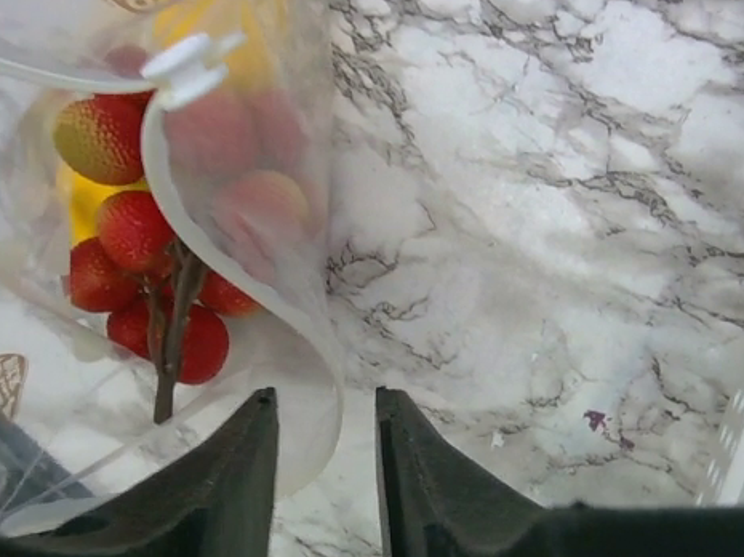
Seen through the front of a slide of this image, which side holds the knobbly fruit at (100,287), right or left?
=> Left
Stitching this image onto the left end of a panorama, would the knobbly fruit at (100,287) sit nearer the stitch line than the far edge?
=> No
